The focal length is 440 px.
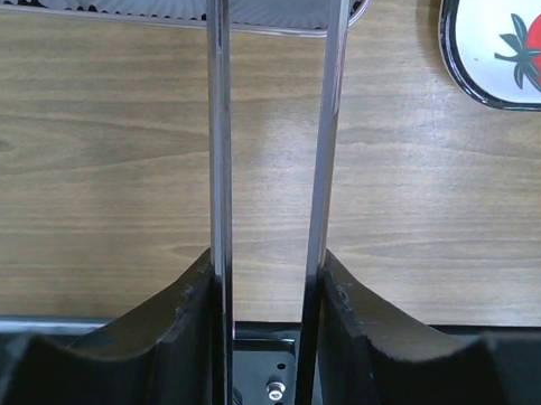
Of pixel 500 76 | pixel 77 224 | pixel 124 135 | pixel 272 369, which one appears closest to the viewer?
pixel 500 76

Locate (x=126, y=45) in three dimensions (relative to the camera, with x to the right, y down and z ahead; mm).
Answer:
(-73, -80, 221)

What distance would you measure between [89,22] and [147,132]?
6.1cm

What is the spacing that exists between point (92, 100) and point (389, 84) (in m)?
0.158

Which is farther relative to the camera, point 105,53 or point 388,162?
point 388,162

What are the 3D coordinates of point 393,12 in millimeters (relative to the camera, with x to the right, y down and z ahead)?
(61, -94, 215)

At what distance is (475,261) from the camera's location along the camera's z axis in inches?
11.09

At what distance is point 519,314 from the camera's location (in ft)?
0.992

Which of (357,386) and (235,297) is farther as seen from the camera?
(235,297)

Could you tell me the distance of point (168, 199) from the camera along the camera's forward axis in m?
0.261

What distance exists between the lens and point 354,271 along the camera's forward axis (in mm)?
284

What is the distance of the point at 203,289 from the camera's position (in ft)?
0.347

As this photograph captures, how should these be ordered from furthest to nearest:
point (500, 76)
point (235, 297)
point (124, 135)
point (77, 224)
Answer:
point (235, 297) → point (77, 224) → point (124, 135) → point (500, 76)

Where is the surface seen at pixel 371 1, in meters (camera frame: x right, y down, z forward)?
(0.049, -0.098, 0.213)

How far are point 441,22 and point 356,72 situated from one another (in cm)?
4.6

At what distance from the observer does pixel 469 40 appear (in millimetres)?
213

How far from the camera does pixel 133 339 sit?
0.074 metres

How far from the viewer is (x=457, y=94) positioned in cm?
23.4

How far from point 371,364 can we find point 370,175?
0.665ft

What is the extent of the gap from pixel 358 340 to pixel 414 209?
206 mm

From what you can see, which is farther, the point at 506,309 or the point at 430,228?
the point at 506,309

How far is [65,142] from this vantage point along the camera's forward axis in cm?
24.4

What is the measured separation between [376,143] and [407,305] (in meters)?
0.121
